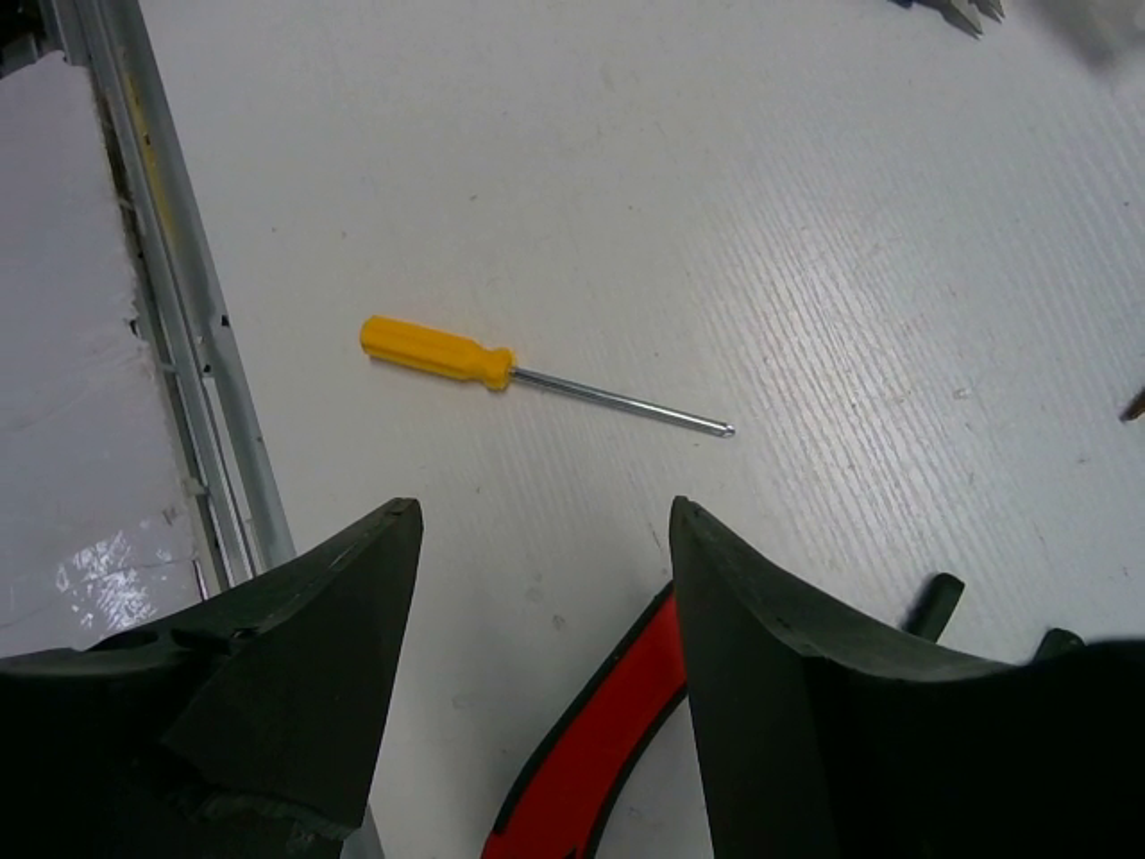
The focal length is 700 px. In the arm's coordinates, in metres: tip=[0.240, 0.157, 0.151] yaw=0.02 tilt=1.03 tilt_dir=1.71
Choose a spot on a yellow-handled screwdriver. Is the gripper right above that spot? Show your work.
Yellow-handled screwdriver: pixel (396, 340)
Spot straight below the gripper: (625, 527)
Gap right in the picture ~ -0.097 m
Gap up in the picture ~ 0.078 m
Picture right, in the arm's axes = (cos(yaw), sin(yaw)) = (cos(0.02), sin(0.02)) = (1.000, 0.020)
Picture up, in the arm's axes = (-sin(yaw), cos(yaw)) = (-0.020, 1.000)
Move = gap right * picture right + gap up * picture up = -0.097 * (1.000, 0.020) + 0.078 * (-0.020, 1.000) = (-0.099, 0.076) m
Target = tip + move = (0.240, 0.157) + (-0.099, 0.076) = (0.141, 0.233) m
Distance to move = sqrt((-0.099)**2 + 0.076**2) = 0.125 m
Lined up (within 0.02 m)? 0.125 >= 0.02, so no
